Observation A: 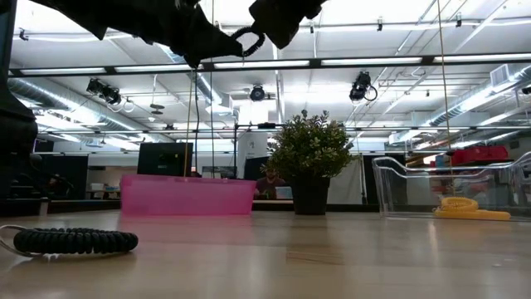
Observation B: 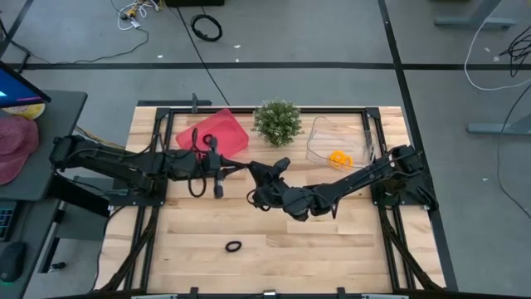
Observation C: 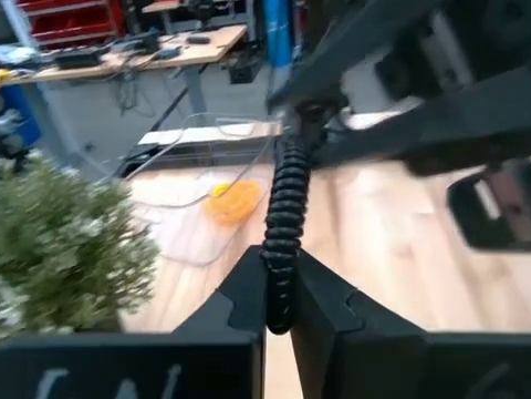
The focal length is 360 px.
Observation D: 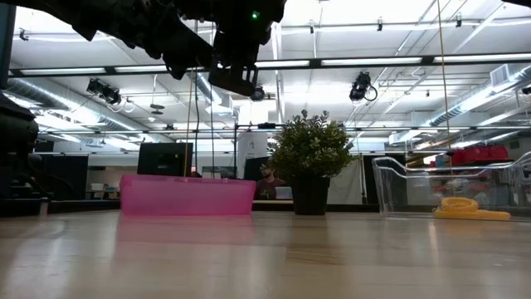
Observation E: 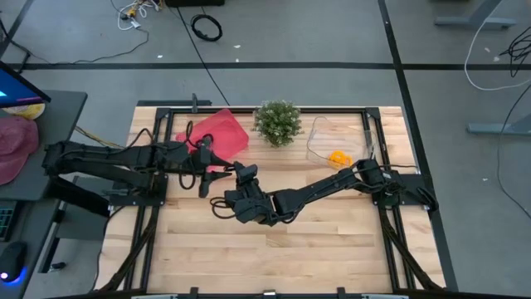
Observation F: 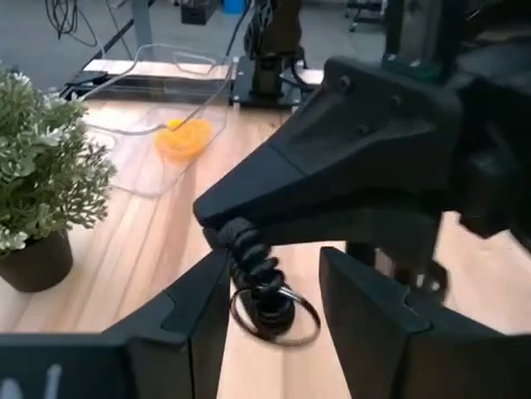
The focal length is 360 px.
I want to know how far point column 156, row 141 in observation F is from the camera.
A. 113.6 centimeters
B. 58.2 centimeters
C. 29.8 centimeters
B. 58.2 centimeters
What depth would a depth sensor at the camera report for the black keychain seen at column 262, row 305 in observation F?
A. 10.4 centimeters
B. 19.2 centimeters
A. 10.4 centimeters
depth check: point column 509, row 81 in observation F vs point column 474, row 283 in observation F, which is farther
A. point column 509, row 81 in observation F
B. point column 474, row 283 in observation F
B. point column 474, row 283 in observation F
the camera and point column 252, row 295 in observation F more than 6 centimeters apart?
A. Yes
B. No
A. Yes
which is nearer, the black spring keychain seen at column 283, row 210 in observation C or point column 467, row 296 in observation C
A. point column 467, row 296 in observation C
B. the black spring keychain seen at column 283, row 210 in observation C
B. the black spring keychain seen at column 283, row 210 in observation C
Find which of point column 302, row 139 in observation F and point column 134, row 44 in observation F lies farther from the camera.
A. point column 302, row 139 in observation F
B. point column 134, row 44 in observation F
B. point column 134, row 44 in observation F
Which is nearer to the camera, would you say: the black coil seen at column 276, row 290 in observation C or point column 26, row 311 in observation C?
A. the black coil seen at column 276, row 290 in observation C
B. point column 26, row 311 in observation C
A. the black coil seen at column 276, row 290 in observation C
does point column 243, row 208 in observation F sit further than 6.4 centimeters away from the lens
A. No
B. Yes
B. Yes
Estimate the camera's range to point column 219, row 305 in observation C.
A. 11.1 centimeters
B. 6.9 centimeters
B. 6.9 centimeters
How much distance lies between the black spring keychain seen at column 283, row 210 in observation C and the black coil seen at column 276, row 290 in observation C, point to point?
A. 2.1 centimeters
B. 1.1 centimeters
A. 2.1 centimeters
